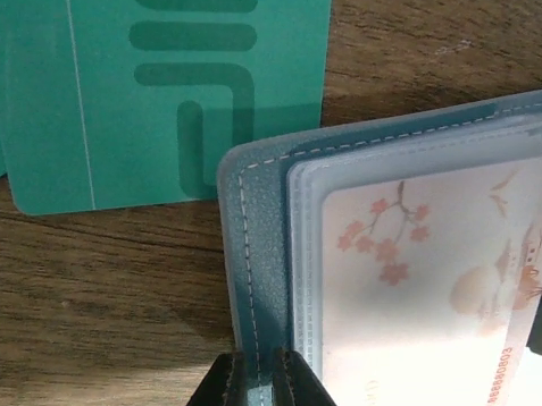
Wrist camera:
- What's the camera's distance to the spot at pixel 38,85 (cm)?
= 6.7
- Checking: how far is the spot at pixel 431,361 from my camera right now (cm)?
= 10.2
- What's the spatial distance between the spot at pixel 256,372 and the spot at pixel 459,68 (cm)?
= 7.5
